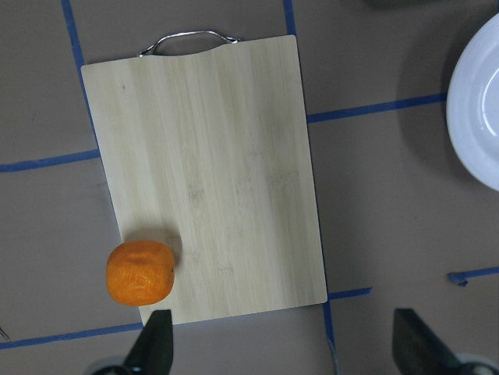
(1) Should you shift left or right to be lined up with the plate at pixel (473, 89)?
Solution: right
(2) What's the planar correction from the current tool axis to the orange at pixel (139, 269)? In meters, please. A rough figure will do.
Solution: left by 0.13 and down by 0.05
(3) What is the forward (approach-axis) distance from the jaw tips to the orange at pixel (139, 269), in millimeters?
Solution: 221
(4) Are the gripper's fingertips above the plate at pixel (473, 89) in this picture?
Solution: no
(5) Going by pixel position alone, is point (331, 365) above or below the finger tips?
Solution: below
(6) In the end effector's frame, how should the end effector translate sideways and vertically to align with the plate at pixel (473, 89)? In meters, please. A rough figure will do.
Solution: right by 0.23 and up by 0.14
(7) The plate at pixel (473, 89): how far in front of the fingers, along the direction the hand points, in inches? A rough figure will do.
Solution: 10
